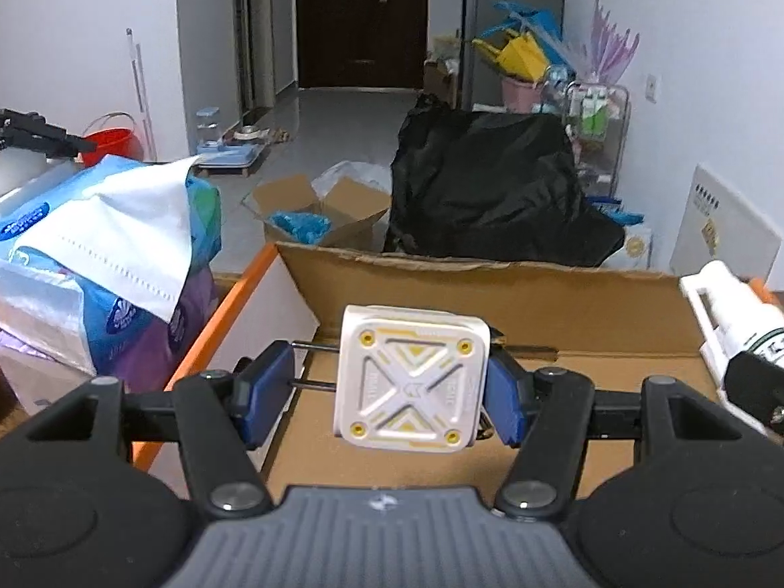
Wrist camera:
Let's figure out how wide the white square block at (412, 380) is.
Around 38 millimetres.
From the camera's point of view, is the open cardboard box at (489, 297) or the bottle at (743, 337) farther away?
The open cardboard box.
